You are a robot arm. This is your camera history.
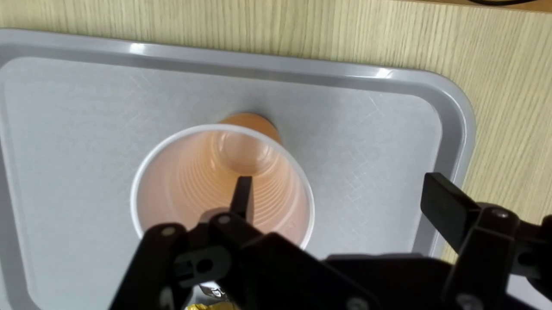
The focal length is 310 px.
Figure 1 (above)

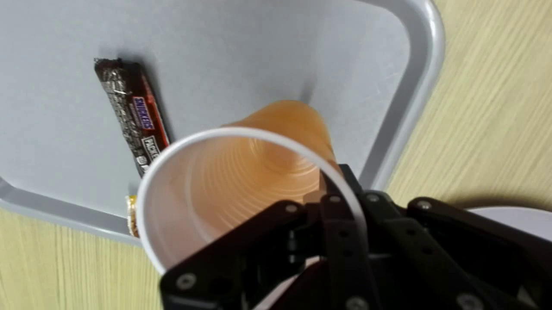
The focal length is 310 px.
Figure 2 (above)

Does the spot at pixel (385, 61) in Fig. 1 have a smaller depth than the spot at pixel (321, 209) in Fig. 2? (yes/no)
No
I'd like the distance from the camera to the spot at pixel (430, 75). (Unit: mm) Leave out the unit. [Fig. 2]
236
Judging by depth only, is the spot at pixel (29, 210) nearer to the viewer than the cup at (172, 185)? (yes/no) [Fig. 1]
No
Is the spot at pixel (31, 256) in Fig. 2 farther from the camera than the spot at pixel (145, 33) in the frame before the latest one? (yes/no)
Yes
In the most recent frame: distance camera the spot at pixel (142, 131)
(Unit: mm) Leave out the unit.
275
